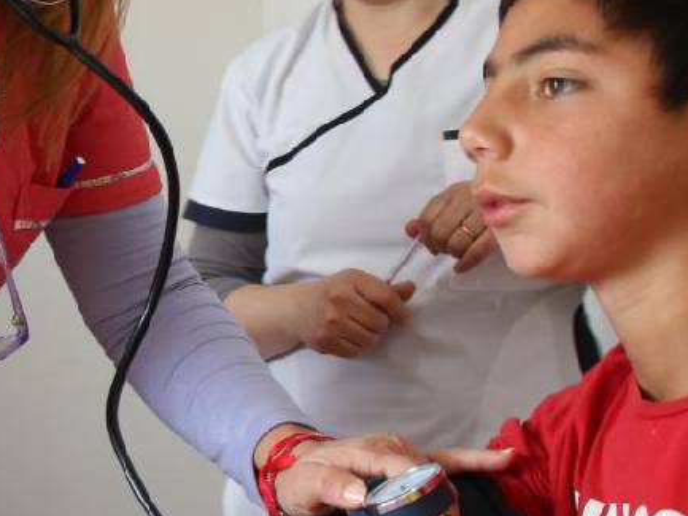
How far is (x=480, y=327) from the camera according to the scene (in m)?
1.62

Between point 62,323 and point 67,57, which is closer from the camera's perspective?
point 67,57

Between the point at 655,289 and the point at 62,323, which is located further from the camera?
the point at 62,323

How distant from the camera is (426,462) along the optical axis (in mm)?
857

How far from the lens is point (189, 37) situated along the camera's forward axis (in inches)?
131

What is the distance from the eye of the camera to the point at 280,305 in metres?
1.61

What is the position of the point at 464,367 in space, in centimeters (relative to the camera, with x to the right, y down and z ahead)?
(13, 12, 162)

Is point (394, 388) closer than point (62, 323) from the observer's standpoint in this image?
Yes

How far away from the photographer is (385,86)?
5.52ft

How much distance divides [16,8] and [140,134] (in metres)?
0.22

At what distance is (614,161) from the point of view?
955 millimetres

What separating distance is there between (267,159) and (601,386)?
83 centimetres

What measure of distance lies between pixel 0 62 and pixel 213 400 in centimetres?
29

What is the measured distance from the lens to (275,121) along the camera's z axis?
174 centimetres

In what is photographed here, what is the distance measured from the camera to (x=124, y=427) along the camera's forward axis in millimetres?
3184

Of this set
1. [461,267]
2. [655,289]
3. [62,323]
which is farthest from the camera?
[62,323]

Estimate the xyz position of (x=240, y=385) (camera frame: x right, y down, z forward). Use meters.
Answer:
(-0.07, 0.09, 1.05)

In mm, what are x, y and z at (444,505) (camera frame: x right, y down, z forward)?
(53, 133, 804)

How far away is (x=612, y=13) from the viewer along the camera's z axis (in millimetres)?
988

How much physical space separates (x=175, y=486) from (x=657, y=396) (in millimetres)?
2423

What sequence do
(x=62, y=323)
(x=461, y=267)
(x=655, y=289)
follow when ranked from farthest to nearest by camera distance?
(x=62, y=323) > (x=461, y=267) > (x=655, y=289)

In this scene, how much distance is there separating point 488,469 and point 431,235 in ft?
1.89

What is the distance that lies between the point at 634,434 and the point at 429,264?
2.35 ft
